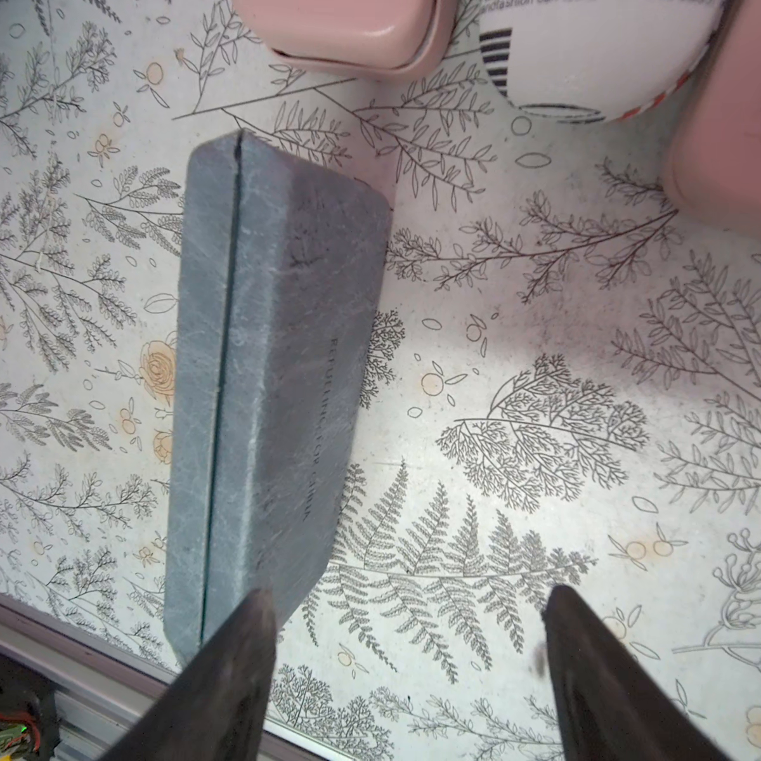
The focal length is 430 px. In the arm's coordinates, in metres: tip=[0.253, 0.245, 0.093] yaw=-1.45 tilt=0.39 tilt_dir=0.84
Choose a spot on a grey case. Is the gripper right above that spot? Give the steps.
Grey case: pixel (286, 228)
Spot straight below the gripper: (465, 469)
Gap right in the image ≈ -0.037 m
Gap up in the image ≈ 0.082 m
Image right, in the arm's axes = (cos(yaw), sin(yaw)) = (cos(-1.45), sin(-1.45)) = (0.121, -0.993)
Image up, in the arm's axes = (-sin(yaw), cos(yaw)) = (0.993, 0.121)
Move = gap right × image right + gap up × image up = -0.037 × (0.121, -0.993) + 0.082 × (0.993, 0.121) = (0.077, 0.047) m
Target = tip + move = (0.253, 0.245) + (0.077, 0.047) = (0.330, 0.292) m
Length of the move = √(0.077² + 0.047²) = 0.090 m
Lined up (within 0.02 m)? 0.090 ≥ 0.02, so no
